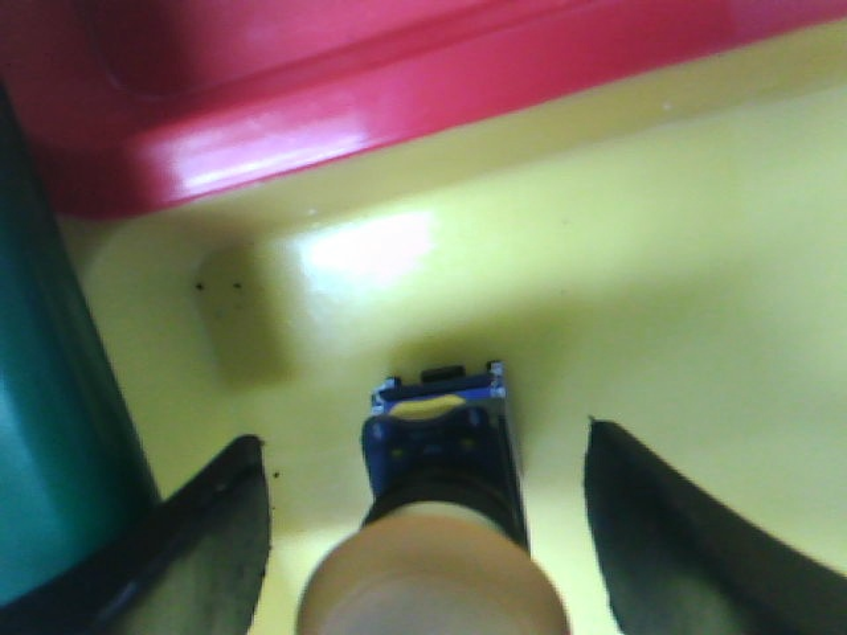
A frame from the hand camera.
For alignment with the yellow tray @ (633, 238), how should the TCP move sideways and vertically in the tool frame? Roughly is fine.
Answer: 5 cm to the right and 3 cm up to line up with the yellow tray.
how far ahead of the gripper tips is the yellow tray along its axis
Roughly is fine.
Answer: Roughly 5 cm ahead of the tips.
